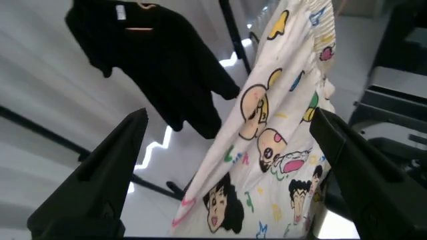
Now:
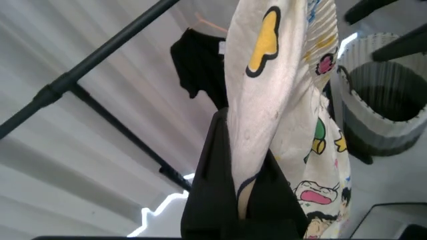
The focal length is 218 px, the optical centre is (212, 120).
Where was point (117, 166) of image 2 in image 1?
[31, 169]
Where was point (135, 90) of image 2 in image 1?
[34, 77]
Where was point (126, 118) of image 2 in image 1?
[30, 112]
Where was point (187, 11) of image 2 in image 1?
out of view
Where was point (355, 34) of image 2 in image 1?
[264, 7]
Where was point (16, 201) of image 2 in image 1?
out of view
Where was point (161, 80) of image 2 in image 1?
[68, 63]
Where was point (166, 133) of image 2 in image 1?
[87, 122]
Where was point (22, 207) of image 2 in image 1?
out of view
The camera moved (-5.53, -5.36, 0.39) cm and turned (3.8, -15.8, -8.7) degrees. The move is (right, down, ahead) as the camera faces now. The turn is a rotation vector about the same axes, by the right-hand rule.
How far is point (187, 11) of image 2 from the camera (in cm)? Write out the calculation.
Match in image 1: out of view, so can't triangulate
Estimated depth ≈ 95.4 cm
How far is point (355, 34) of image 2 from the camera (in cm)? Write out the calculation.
Match in image 1: (264, 7)
Lens distortion: small
Without the rotation = (264, 7) rotated by (-3.8, 15.8, 8.7) degrees = (349, 27)
Shift in y = 27 − 34 = -7 px, too small to triangulate
Estimated depth ≈ 160.5 cm
